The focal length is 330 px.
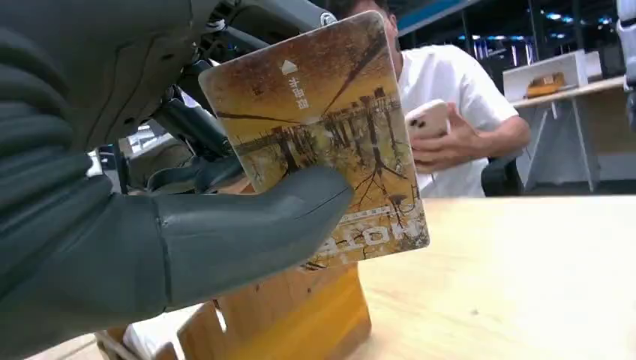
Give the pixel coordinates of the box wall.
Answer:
(292, 307)

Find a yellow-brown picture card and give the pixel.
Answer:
(331, 127)

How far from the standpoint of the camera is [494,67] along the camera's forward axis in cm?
113.2

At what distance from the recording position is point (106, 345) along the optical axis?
21.0 centimetres

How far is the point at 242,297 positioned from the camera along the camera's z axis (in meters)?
0.178
